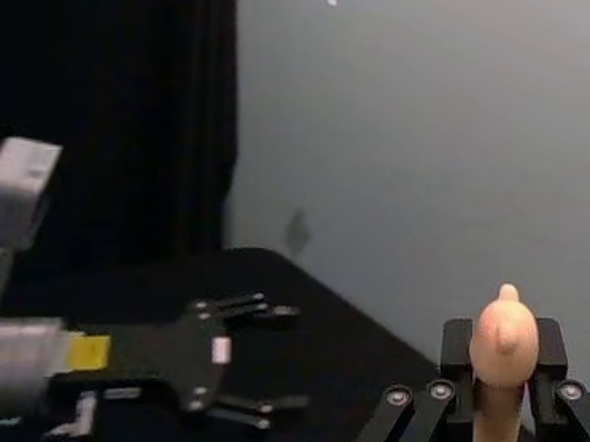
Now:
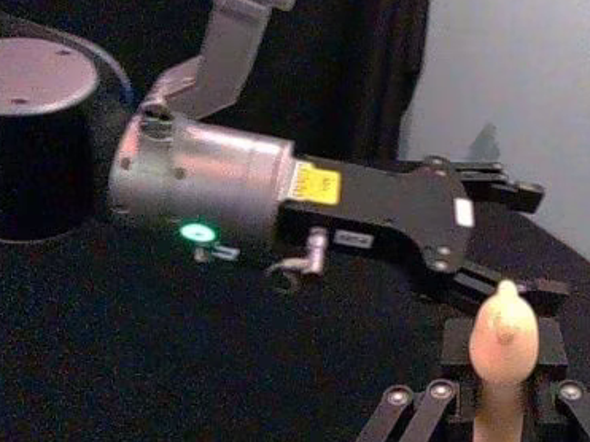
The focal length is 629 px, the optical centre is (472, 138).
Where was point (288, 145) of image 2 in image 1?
[56, 323]
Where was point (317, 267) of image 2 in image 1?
[86, 429]
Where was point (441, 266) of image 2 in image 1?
[196, 405]
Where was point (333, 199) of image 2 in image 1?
[100, 364]
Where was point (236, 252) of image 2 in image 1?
[18, 418]
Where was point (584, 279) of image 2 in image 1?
[380, 350]
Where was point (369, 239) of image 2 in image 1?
[137, 390]
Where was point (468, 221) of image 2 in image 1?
[223, 358]
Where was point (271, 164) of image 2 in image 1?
[37, 346]
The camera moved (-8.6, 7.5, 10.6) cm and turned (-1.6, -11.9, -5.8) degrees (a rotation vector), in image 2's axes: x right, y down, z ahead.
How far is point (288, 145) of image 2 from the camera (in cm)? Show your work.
In image 1: (56, 323)
Lens distortion: small
Corrected for the turn = (56, 323) rotated by (1.6, 11.9, 5.8) degrees = (212, 254)
Disparity in y = 254 - 145 = 109 px
Pixels from centre = 254 - 138 = 116 px
Depth = (focal length * move down - pixels from centre * move ahead) / disparity = (629 * 7.5 - 116 * 10.6) / 109 = (4717.5 - 1229.6) / 109 = 3487.9 / 109 = 32.0 cm
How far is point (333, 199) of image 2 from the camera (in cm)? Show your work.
In image 1: (100, 364)
Lens distortion: small
Corrected for the turn = (100, 364) rotated by (1.6, 11.9, 5.8) degrees = (244, 296)
Disparity in y = 296 - 199 = 97 px
Pixels from centre = 296 - 138 = 158 px
Depth = (focal length * move down - pixels from centre * move ahead) / disparity = (629 * 7.5 - 158 * 10.6) / 97 = (4717.5 - 1674.8) / 97 = 3042.7 / 97 = 31.4 cm
